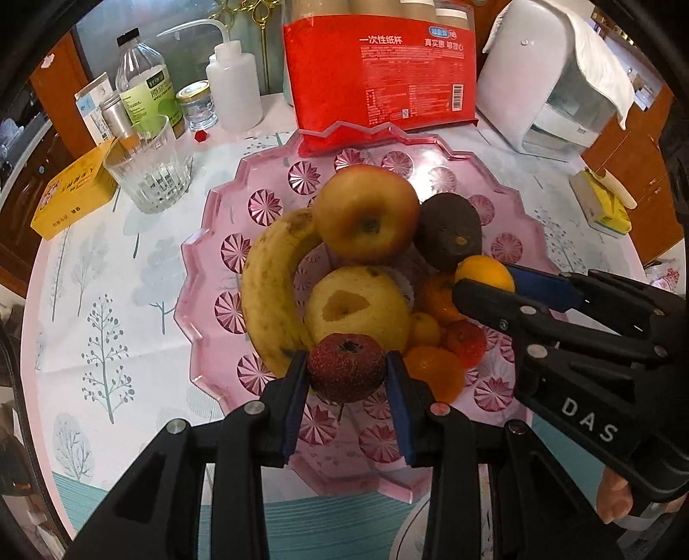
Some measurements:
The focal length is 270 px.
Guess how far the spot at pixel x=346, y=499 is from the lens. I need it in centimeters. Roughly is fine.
Approximately 16 centimeters.

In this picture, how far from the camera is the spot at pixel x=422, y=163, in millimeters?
Approximately 215 millimeters.

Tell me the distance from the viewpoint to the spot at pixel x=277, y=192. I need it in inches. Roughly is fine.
Approximately 8 inches.

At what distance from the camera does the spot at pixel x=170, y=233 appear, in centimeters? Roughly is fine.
Approximately 23 centimeters.

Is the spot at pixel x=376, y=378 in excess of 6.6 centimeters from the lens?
Yes.

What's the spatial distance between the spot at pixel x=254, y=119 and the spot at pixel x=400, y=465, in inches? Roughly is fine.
Approximately 15 inches.

